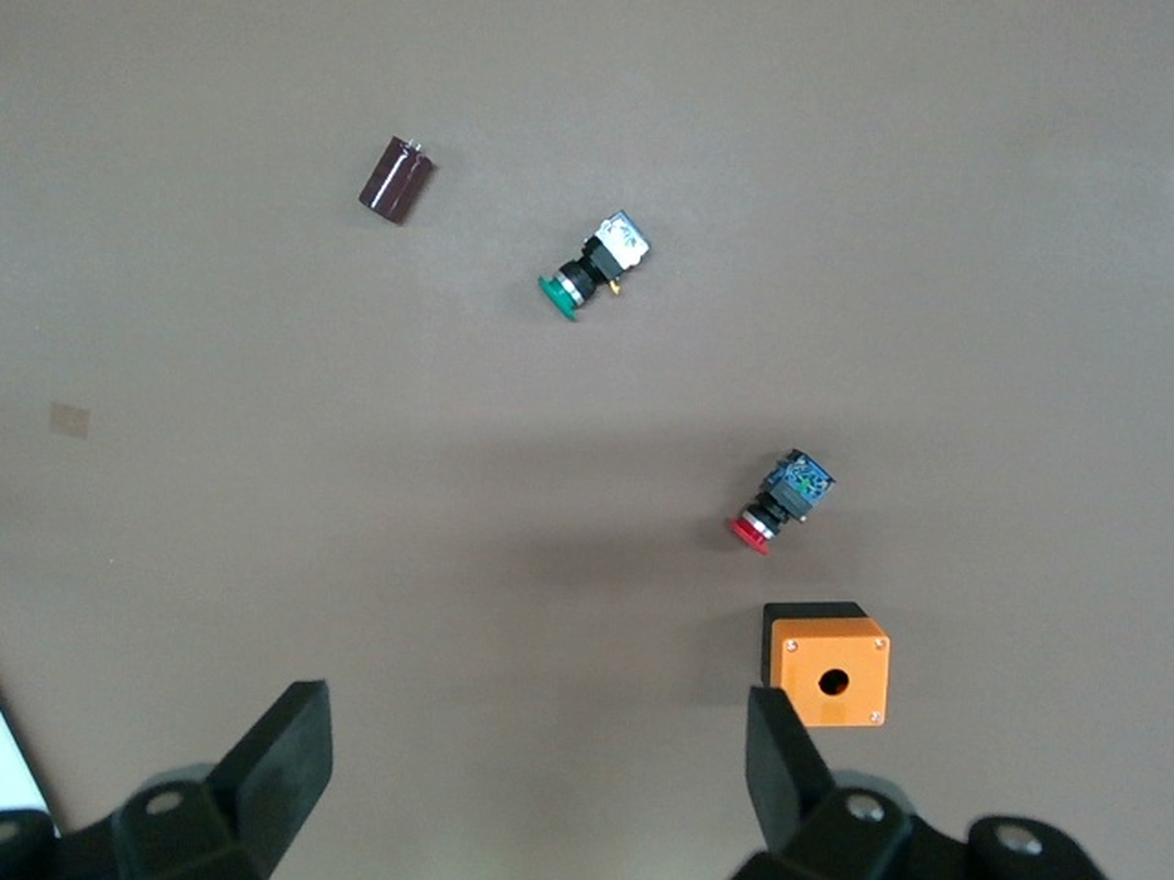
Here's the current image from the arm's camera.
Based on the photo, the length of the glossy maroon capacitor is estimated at 54 mm.
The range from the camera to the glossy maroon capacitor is 486 mm.
